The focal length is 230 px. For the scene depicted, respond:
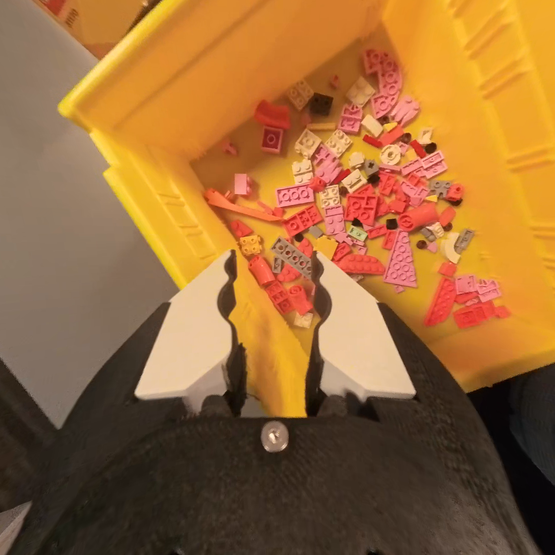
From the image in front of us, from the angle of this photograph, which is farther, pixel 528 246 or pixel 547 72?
pixel 528 246

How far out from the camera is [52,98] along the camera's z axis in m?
0.21

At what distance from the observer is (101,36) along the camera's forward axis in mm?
172

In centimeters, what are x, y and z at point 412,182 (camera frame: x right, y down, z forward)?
(11.2, -7.8, 19.3)

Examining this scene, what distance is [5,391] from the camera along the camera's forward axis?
1225 millimetres

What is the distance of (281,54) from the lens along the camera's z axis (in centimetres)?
15.0

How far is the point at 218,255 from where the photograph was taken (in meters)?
0.17

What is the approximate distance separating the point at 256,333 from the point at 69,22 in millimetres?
251

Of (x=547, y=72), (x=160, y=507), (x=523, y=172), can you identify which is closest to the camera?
(x=160, y=507)

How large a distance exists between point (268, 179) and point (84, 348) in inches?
11.11

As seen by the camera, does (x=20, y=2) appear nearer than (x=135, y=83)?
No

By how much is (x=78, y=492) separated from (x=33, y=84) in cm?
32.0

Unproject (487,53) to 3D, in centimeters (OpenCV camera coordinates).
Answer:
(11.3, -12.0, 12.5)

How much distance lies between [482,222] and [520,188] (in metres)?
0.04

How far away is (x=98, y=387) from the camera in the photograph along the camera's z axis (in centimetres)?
6.3

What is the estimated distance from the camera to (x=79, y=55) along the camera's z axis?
19.7 cm

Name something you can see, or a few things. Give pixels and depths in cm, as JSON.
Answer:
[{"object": "coral studded brick", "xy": [277, 295], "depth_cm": 22.6}, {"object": "grey holed plate", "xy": [295, 258], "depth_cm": 21.5}, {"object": "coral round brick", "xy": [260, 270], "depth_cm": 21.4}, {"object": "yellow bin", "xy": [156, 186], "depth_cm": 14.9}, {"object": "coral curved plate", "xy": [360, 264], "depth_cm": 20.6}]

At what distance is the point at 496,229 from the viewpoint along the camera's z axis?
18.1 centimetres
